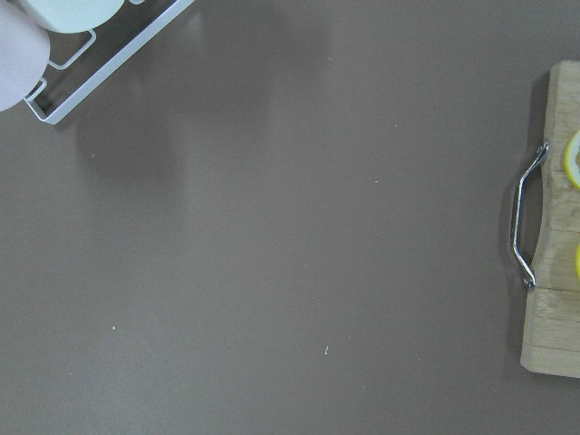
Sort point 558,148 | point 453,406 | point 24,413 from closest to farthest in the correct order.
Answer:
1. point 558,148
2. point 453,406
3. point 24,413

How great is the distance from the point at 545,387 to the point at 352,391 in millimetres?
152

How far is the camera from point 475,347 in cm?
34.0

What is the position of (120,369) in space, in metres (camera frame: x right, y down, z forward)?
(-0.149, 0.132, 0.371)

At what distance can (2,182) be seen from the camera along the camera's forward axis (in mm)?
385

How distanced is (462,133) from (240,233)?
0.201 m

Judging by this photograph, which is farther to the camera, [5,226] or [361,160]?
[5,226]

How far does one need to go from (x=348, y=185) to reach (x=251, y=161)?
0.085 meters

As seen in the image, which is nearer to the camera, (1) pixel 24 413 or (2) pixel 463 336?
(2) pixel 463 336

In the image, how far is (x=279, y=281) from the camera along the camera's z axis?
0.358m

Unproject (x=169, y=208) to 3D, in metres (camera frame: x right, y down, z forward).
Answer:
(-0.106, -0.010, 0.368)

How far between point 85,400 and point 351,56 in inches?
14.89

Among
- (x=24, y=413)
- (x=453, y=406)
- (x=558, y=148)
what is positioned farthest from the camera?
(x=24, y=413)

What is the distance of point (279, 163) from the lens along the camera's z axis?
0.359m

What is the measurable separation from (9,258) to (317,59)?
0.329m

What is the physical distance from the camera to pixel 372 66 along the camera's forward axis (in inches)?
13.82

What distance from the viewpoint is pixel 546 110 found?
1.102 ft

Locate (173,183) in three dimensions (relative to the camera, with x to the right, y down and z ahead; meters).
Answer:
(-0.102, -0.032, 0.368)

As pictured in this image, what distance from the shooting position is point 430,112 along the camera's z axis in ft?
1.134

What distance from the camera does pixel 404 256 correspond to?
0.347 meters

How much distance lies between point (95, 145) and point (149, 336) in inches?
6.93

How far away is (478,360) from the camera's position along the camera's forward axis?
34.0cm

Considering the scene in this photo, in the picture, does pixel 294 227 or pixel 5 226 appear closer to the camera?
pixel 294 227
